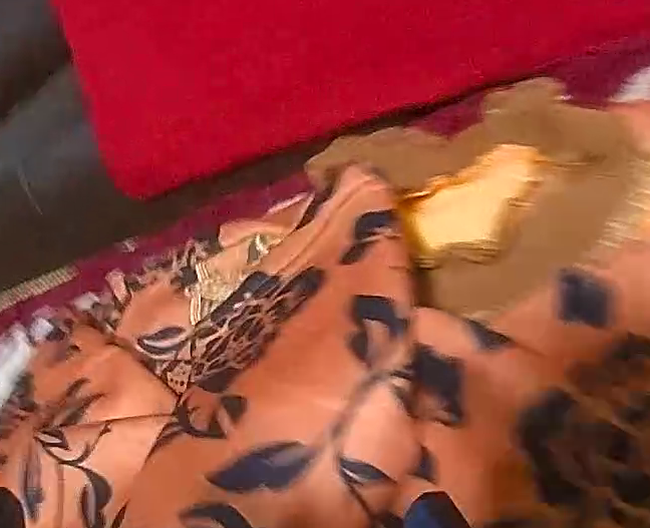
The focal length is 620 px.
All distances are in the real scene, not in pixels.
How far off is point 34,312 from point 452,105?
14.63 inches

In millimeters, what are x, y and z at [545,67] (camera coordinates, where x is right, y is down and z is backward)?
(131, -114, -330)

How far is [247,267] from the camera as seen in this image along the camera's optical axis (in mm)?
285

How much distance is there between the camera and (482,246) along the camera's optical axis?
218mm

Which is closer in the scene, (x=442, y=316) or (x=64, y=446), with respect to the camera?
(x=442, y=316)

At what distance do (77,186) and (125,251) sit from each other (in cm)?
7.6

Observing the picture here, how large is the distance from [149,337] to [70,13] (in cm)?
29.7

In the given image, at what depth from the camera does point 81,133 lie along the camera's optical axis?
456 mm

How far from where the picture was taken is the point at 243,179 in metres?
0.426

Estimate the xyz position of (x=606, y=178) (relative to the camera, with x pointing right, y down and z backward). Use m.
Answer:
(0.103, -0.032, -0.207)

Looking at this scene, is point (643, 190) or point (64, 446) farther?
point (64, 446)

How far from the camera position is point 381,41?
0.366m

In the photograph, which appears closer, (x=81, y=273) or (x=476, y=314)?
(x=476, y=314)

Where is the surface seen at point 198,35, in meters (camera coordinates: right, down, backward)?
(-0.082, -0.160, -0.401)

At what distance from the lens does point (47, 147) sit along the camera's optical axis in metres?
0.476

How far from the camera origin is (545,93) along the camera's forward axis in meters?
0.243

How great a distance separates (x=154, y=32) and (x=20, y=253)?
0.867 feet

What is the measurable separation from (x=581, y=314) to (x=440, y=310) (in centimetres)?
5.1

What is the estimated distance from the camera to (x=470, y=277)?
216mm

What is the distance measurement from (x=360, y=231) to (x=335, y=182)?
0.116 feet

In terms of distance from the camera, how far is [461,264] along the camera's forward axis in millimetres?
223

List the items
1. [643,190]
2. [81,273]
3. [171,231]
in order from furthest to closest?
1. [81,273]
2. [171,231]
3. [643,190]

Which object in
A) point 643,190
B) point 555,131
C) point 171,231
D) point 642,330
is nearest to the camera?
point 642,330
